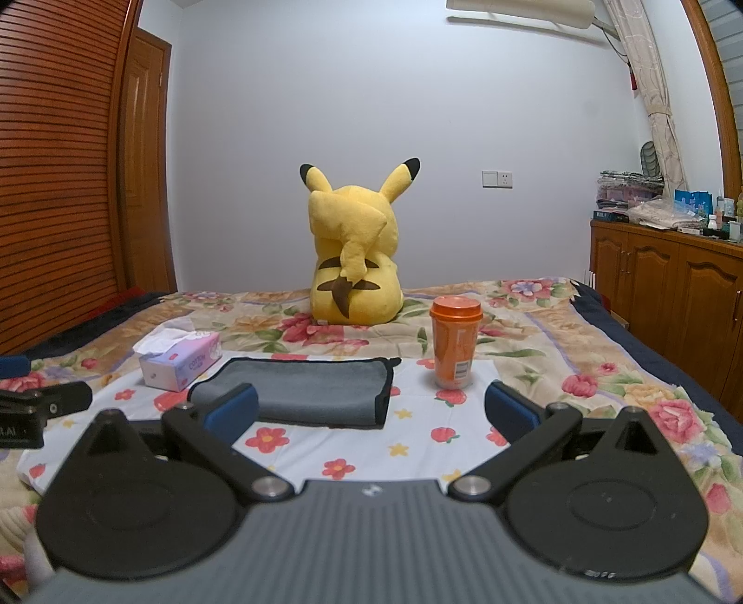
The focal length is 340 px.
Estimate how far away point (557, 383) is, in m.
0.53
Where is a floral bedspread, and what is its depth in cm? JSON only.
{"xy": [543, 349], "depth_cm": 65.8}
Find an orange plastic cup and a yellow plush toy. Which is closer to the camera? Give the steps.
Orange plastic cup: at (455, 315), depth: about 48.2 cm
Yellow plush toy: at (352, 221), depth: about 78.1 cm
Depths: 48.2 < 78.1
Closer to the camera: orange plastic cup
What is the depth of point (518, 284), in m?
1.07
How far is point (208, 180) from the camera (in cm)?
179.3
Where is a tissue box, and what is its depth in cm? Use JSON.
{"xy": [171, 370], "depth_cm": 48.9}
